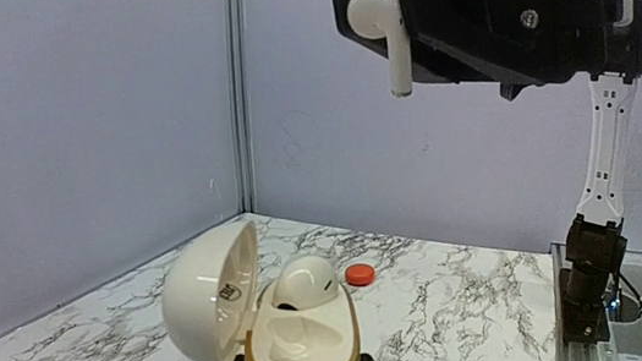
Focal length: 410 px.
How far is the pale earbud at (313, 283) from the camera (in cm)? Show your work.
Physical size: about 1.5 cm
Edge pixels: (276, 283), (338, 283)
Size in the image = 338 - 276 = 62 px
Distance from the camera = focal length * physical size / size in the image = 410 * 1.5 / 62 = 9.9 cm
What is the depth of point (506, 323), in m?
0.489
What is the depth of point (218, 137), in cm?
96.0
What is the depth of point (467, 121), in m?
0.748
